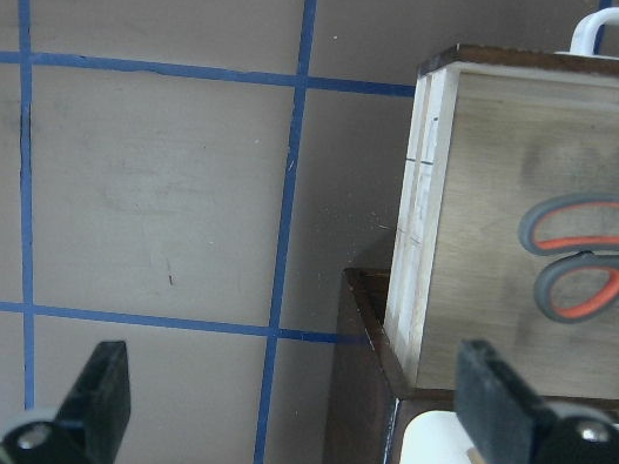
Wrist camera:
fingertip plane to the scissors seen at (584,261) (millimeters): 215
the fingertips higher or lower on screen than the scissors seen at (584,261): lower
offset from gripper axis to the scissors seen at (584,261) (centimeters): right 21.0 and down 3.8
